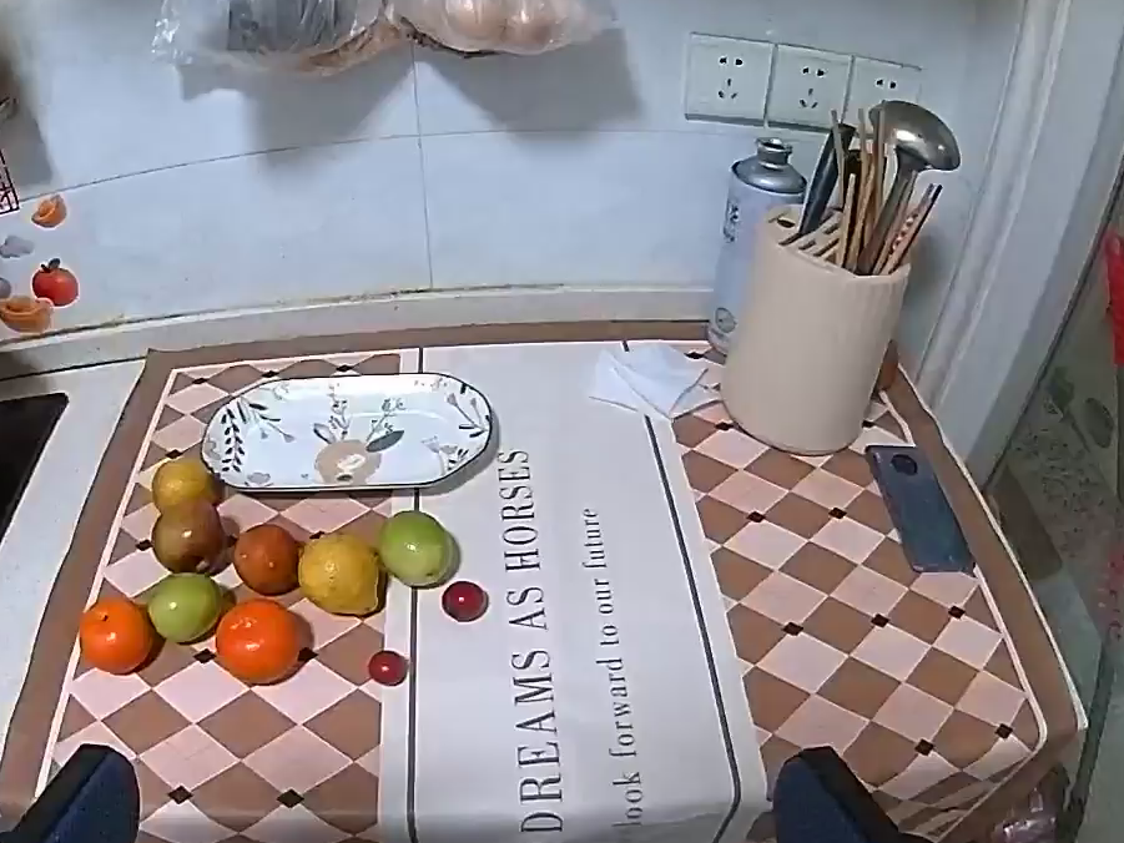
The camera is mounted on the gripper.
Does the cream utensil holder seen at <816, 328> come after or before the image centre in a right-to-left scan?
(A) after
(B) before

(B)

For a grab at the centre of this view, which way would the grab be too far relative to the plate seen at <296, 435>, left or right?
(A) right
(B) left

(A)

